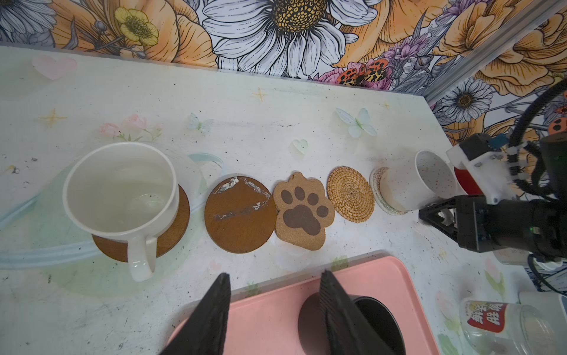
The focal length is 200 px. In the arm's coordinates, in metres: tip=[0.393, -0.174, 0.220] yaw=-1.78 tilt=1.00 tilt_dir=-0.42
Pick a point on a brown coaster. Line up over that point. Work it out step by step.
Brown coaster: at (175, 237)
Going straight down, the gripper lands at: (226, 288)
Error right in the image ≈ -0.073 m
Error up in the image ≈ 0.056 m
Image right, in the arm's axes = (cos(yaw), sin(yaw)) = (cos(-1.78), sin(-1.78)) = (-0.208, -0.978)
Image up, in the arm's axes = (-sin(yaw), cos(yaw)) = (0.978, -0.208)
Move = error right × image right + error up × image up = -0.073 × (-0.208, -0.978) + 0.056 × (0.978, -0.208) = (0.070, 0.060) m
Goal = tip + move = (0.393, -0.174) + (0.070, 0.060) = (0.463, -0.114) m
Distance to move = √(0.070² + 0.060²) = 0.092 m
Lined up before the move (within 0.02 m)? 0.092 ≥ 0.02, so no
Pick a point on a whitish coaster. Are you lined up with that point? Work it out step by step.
Whitish coaster: at (378, 191)
Going straight down, the gripper lands at: (226, 288)
Error right in the image ≈ 0.292 m
Error up in the image ≈ 0.161 m
Image right, in the arm's axes = (cos(yaw), sin(yaw)) = (cos(-1.78), sin(-1.78)) = (-0.208, -0.978)
Image up, in the arm's axes = (-sin(yaw), cos(yaw)) = (0.978, -0.208)
Move = error right × image right + error up × image up = 0.292 × (-0.208, -0.978) + 0.161 × (0.978, -0.208) = (0.097, -0.319) m
Goal = tip + move = (0.393, -0.174) + (0.097, -0.319) = (0.490, -0.493) m
Distance to move = √(0.097² + (-0.319)²) = 0.333 m
Lined up (within 0.02 m)? 0.333 ≥ 0.02, so no
